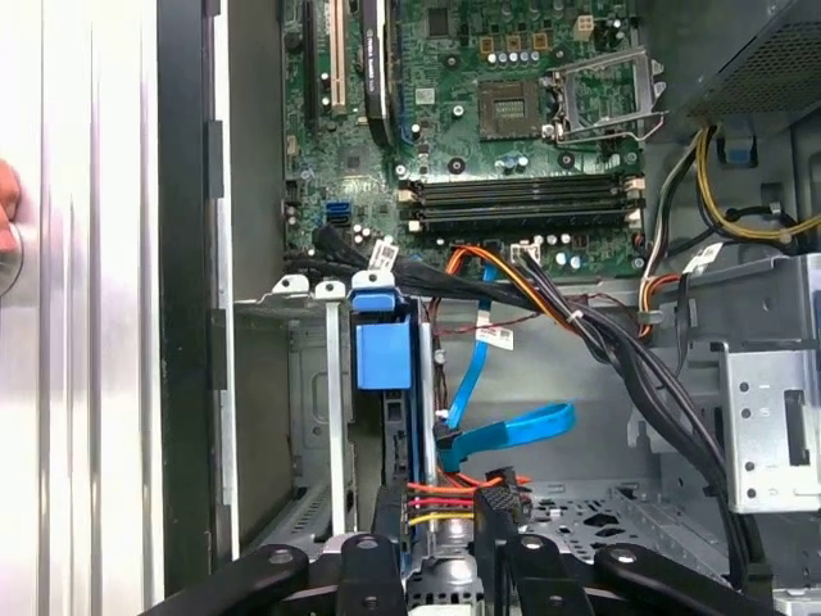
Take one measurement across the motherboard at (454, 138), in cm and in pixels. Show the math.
Actual size ≈ 23.6 cm
Edges: (286, 138), (633, 138)
Size in pixels = 633 − 286 = 347 px
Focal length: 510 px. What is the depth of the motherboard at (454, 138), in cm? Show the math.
Distance = focal length × actual size / size in pixels = 510 × 23.6 / 347 = 34.7 cm
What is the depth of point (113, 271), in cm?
38.2
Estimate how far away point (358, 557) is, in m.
0.106
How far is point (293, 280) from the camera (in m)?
0.207
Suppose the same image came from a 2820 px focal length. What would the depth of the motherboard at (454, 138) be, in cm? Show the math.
Distance = focal length × actual size / size in pixels = 2820 × 23.6 / 347 = 191.8 cm
